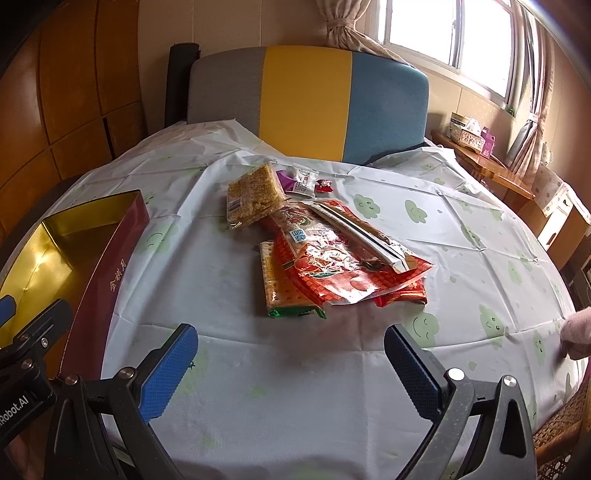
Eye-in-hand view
the spot at pixel (362, 318) vs the spot at pixel (382, 402) nearer	The spot at pixel (382, 402).
viewer distance to the spot at pixel (358, 398)	152 millimeters.
range to the spot at pixel (346, 245)	228 millimeters.
the spot at pixel (119, 228) depth value	206 millimeters.
camera-to-spot at pixel (265, 283) distance	207 millimeters.
distance between the spot at pixel (346, 245) and the spot at pixel (382, 402)	155 millimeters.
